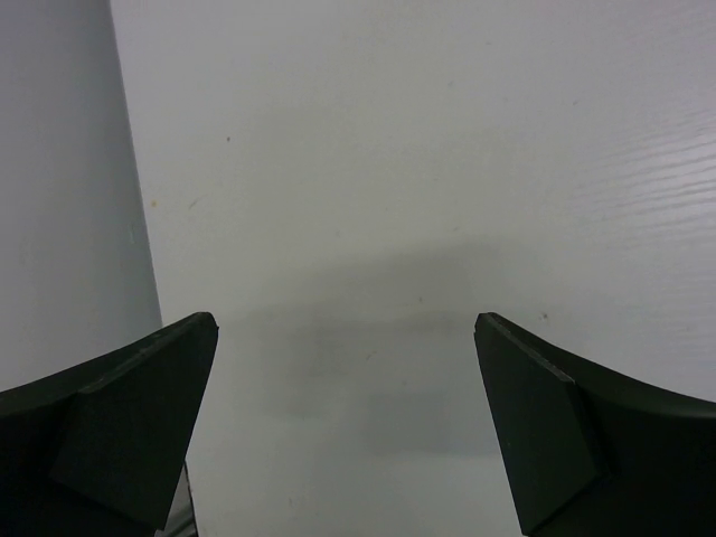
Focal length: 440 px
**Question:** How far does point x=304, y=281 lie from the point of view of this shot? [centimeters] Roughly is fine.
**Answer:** About 26 cm

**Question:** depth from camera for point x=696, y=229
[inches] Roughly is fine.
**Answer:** About 7 in

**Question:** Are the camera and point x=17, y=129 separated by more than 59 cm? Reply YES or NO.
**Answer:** NO

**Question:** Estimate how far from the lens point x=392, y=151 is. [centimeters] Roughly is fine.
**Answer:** About 23 cm

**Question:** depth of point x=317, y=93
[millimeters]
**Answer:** About 248 mm

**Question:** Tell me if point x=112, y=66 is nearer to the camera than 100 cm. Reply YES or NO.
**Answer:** YES

